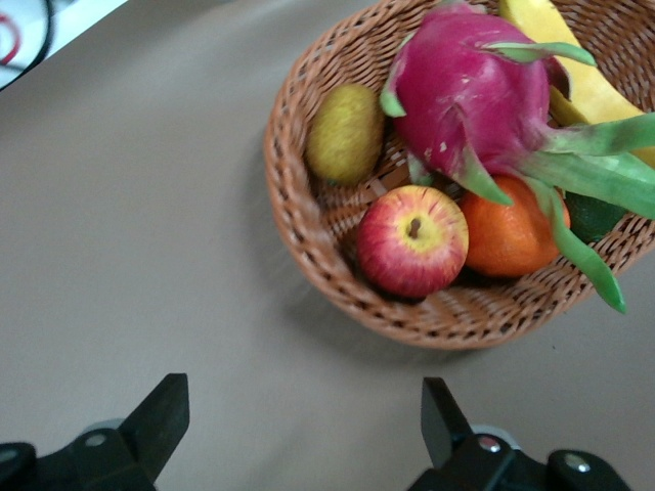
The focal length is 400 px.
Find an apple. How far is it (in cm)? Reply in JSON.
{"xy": [412, 232], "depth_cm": 24.3}
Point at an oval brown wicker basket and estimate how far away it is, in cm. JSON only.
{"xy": [478, 312], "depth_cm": 26.2}
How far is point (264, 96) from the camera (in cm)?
32.3
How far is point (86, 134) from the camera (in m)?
0.303
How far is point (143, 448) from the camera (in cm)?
11.5
